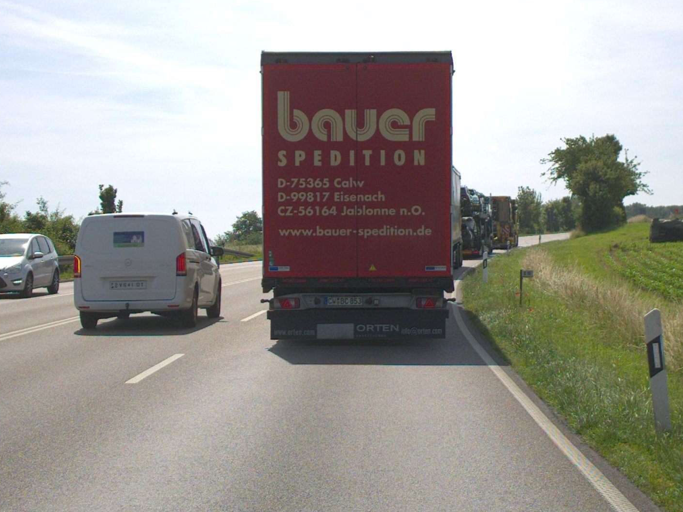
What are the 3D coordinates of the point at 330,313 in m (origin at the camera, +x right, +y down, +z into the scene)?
(-0.15, 0.83, 24.04)

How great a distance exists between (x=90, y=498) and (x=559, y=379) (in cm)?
781

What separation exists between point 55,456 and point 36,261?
32.7 m

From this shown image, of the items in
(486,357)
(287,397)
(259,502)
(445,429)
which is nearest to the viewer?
(259,502)

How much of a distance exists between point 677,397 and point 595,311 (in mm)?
15173

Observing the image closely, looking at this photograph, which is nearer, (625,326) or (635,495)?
(635,495)

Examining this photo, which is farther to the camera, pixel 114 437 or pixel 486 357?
pixel 486 357

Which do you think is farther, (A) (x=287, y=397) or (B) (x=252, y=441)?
(A) (x=287, y=397)

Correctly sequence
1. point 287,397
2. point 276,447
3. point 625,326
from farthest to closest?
point 625,326 > point 287,397 > point 276,447

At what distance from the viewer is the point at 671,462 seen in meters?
10.7

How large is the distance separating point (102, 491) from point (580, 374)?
24.3ft

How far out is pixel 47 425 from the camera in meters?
13.2

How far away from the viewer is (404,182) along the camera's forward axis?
70.6ft

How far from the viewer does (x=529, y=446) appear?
11898 millimetres

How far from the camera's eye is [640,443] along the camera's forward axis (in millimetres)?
11888

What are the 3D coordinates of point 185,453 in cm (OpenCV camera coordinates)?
(-109, 137, 1158)

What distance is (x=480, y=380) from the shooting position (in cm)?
1729

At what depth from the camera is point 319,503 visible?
31.2 feet

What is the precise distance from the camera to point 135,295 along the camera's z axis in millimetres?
24919

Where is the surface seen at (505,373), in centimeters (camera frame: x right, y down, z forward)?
(179, 127, 1800)

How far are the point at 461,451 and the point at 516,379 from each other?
5.80 metres

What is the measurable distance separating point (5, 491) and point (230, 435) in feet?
9.47

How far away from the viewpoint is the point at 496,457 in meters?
11.4
